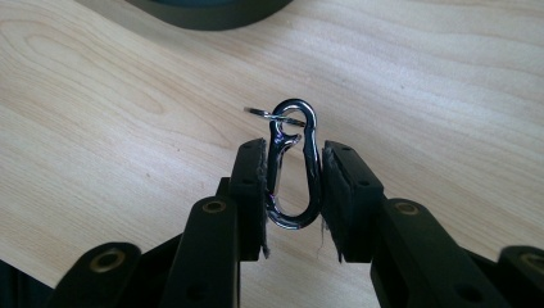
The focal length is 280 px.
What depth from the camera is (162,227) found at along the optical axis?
0.172 meters

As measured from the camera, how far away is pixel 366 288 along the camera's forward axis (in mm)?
161

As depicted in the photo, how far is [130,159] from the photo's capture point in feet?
0.569

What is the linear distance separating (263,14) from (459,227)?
16.4cm

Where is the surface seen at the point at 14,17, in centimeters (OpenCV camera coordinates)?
(-16.5, -8.8, 17.9)

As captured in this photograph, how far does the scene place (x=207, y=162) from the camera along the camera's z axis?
16.9cm

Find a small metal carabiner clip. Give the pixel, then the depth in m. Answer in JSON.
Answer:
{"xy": [294, 168], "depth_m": 0.164}

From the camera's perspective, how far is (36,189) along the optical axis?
0.180m

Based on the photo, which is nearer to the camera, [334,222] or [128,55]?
[334,222]

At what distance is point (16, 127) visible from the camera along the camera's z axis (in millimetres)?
180

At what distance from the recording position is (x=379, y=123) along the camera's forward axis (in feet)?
0.520

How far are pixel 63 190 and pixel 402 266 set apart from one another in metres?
0.200

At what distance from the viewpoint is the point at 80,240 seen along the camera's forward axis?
6.98 inches

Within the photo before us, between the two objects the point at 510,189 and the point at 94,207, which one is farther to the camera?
the point at 94,207

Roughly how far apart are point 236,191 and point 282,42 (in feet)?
0.379

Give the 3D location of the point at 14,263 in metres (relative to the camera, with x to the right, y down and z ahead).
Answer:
(-0.168, 0.072, 0.182)

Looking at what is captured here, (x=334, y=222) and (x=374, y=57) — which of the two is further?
(x=374, y=57)

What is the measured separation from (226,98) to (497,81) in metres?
0.152

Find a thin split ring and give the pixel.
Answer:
(272, 114)
